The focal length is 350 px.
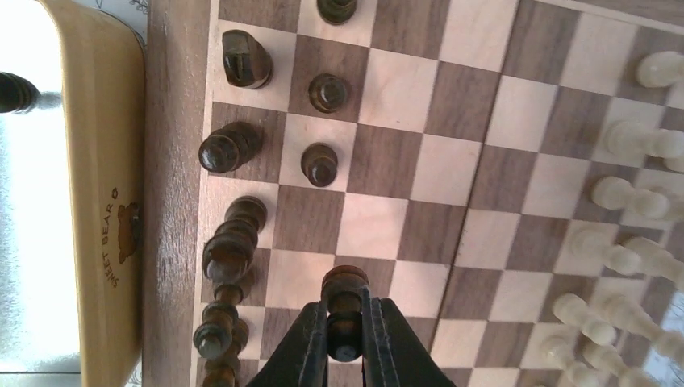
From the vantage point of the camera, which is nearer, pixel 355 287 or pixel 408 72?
pixel 355 287

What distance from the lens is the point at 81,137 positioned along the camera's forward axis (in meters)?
0.109

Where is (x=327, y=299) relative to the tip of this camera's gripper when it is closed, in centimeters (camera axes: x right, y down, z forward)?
(-0.6, -0.5, 0.3)

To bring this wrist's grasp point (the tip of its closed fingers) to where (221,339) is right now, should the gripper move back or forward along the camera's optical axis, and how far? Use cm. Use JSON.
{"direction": "forward", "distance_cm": 2.2}

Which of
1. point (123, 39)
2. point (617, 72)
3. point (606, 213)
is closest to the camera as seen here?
point (123, 39)

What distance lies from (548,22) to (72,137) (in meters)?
0.184

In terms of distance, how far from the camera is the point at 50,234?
164mm

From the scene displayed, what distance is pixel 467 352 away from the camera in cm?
18.9

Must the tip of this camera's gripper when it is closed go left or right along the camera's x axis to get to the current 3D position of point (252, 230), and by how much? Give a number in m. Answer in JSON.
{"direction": "left", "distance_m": 0.034}

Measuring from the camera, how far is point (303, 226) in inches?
6.20

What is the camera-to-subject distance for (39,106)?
0.489 feet

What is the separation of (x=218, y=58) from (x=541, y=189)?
0.157m

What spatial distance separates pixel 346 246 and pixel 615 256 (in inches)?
4.95

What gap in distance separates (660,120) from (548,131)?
0.194ft

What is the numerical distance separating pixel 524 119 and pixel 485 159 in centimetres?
2.5

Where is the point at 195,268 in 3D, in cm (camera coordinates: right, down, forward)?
(-6.7, 3.3, 15.7)

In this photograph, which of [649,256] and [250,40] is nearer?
[250,40]

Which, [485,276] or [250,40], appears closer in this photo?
[250,40]

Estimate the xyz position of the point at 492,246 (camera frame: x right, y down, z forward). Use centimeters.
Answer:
(7.5, 2.5, 17.3)

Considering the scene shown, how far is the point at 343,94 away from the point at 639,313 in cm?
19.6

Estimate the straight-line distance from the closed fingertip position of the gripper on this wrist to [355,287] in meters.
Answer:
0.010

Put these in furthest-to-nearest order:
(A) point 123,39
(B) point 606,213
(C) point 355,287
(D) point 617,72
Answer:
(B) point 606,213 > (D) point 617,72 > (A) point 123,39 > (C) point 355,287

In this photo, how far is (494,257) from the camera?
0.175m

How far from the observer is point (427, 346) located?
18.4 cm

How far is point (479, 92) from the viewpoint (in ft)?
0.494

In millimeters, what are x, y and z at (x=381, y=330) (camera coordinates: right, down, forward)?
(8, 29, 74)

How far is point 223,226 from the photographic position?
0.120 meters
